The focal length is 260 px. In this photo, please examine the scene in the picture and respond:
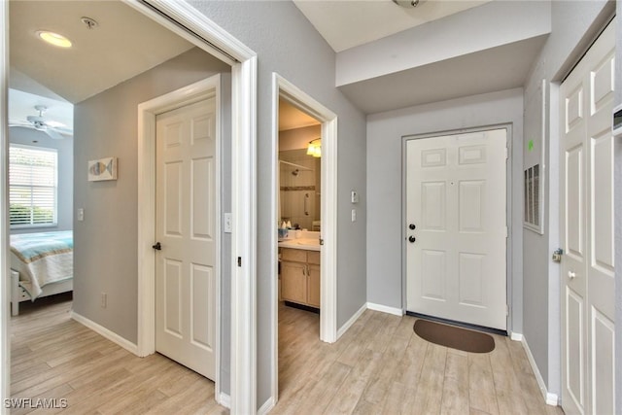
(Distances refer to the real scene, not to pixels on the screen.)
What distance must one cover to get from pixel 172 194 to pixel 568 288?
2.68 metres

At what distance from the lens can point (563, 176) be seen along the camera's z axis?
1518 millimetres

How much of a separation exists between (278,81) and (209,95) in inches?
21.0

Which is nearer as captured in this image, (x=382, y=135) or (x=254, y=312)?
(x=254, y=312)

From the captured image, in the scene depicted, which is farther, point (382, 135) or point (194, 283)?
point (382, 135)

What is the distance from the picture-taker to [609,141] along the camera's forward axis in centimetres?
107

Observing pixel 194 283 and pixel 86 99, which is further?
pixel 86 99

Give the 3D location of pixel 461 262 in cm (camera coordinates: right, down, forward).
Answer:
(154, 57, 267)

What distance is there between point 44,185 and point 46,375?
14.7ft

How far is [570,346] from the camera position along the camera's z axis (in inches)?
56.0

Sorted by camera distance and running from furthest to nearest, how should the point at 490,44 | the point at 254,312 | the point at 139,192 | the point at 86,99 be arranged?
the point at 86,99
the point at 139,192
the point at 490,44
the point at 254,312

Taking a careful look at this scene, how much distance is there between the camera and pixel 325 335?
237cm

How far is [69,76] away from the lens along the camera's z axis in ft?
7.41

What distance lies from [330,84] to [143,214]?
1.94 metres

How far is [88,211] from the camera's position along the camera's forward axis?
2592 millimetres

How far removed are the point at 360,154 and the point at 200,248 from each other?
75.6 inches

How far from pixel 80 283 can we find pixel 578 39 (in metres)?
4.29

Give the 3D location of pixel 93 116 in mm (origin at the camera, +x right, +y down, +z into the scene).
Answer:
(-2128, -895, 2547)

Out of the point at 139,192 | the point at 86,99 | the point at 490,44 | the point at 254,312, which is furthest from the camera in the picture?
the point at 86,99

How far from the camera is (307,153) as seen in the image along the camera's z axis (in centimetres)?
354

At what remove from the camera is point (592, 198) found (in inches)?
47.1

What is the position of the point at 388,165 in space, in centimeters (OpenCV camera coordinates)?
(89, -48, 298)

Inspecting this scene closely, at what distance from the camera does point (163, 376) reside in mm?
1890
